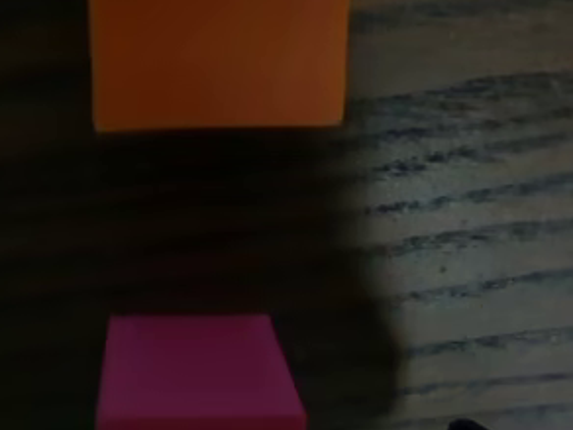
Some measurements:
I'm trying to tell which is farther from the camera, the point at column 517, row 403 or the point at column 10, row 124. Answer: The point at column 517, row 403 is the more distant one.
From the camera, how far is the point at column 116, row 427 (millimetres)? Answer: Roughly 73 mm.
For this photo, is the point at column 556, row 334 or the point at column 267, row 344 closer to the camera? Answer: The point at column 267, row 344, by the look of it.
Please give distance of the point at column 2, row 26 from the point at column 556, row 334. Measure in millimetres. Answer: Best guess: 100 mm.
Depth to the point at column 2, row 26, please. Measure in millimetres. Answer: The camera is 81 mm from the point at column 2, row 26.
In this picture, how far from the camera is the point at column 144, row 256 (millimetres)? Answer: Close to 95 mm.
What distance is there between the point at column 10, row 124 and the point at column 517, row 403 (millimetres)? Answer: Around 96 mm, point to point.
